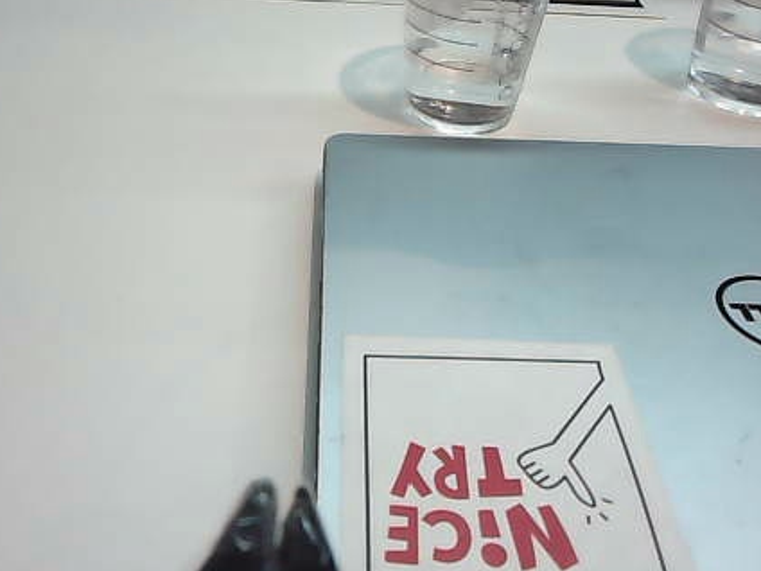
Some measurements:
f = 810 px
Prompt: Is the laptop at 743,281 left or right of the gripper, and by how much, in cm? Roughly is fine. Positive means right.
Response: +15

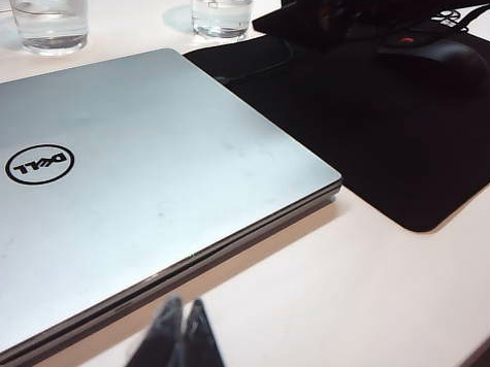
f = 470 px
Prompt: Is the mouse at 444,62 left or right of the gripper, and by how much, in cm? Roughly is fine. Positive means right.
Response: +22

